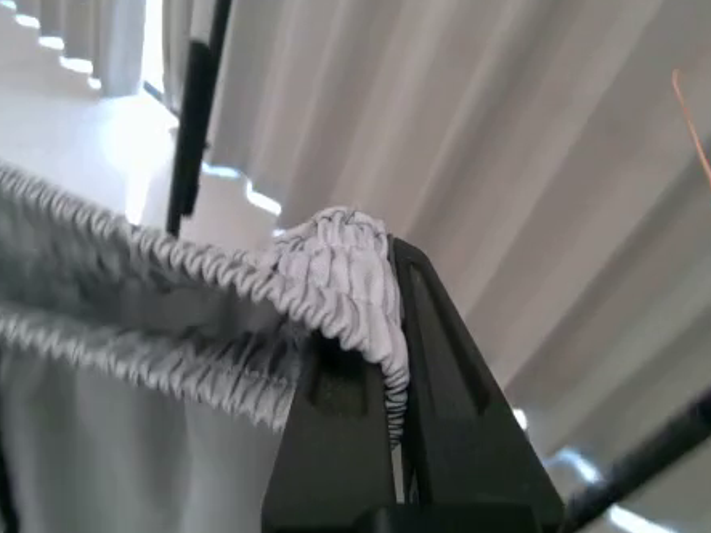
How far does point column 710, row 471 lie from the point of view of this shot?
Answer:
Around 1.10 m
Using depth, how far is point column 140, row 18 from point column 657, row 532?
Answer:
Around 2.18 m
Point column 130, row 175 is how far from the camera?
Answer:
Around 1.65 m
Okay, point column 657, row 532 versus point column 153, row 130: which one's closer to the camera?
Answer:
Point column 657, row 532
